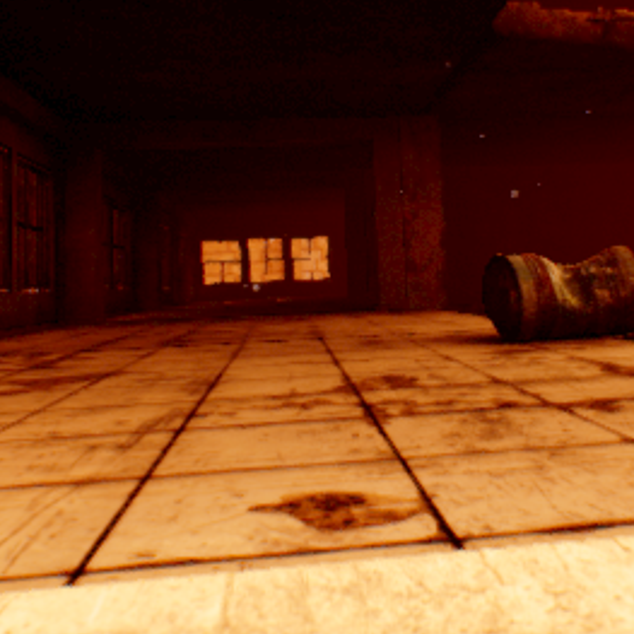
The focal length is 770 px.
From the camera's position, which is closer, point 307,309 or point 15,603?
point 15,603

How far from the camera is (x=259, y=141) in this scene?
10.3 meters

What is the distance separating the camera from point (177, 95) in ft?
29.1

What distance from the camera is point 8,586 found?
1.18 metres

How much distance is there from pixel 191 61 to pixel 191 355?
3912mm

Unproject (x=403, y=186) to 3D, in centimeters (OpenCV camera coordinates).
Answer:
(123, -185, 1042)

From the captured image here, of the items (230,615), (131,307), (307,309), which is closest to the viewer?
(230,615)

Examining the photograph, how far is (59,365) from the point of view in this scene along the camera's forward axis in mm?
4631

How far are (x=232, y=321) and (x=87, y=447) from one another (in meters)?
6.95

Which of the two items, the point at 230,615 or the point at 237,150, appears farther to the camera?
the point at 237,150

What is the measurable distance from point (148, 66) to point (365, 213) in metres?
8.21

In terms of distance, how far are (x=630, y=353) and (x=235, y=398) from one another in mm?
1953

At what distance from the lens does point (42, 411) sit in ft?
9.37

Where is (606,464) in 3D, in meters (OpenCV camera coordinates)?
(0.61, 0.30, 1.62)

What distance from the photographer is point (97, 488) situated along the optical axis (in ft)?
5.60

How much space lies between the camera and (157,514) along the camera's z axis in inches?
58.3

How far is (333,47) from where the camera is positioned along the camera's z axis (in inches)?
281

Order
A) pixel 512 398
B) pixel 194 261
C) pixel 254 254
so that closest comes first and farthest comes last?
pixel 512 398 → pixel 194 261 → pixel 254 254

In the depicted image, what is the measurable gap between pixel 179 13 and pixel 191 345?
108 inches

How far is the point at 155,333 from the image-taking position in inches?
290

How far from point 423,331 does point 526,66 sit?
376cm

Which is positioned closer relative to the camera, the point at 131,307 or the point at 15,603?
the point at 15,603

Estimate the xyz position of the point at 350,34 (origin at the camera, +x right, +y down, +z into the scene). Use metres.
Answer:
(0.32, -2.61, 6.77)
